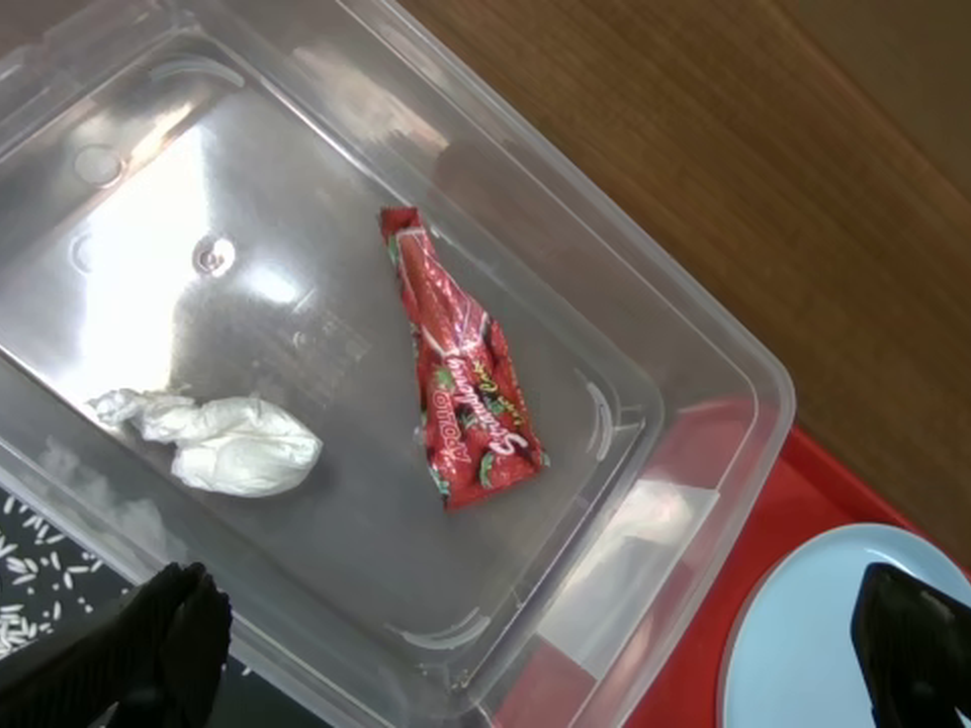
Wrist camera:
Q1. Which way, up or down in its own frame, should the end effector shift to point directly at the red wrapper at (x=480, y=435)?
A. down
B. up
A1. A

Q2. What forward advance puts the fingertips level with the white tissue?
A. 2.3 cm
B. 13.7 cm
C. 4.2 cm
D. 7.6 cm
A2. B

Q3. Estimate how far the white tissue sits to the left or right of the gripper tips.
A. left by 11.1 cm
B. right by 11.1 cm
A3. A

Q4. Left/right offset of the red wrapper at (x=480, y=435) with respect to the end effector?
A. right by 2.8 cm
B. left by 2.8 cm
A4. B

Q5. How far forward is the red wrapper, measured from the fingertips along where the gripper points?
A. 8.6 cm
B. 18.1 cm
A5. B

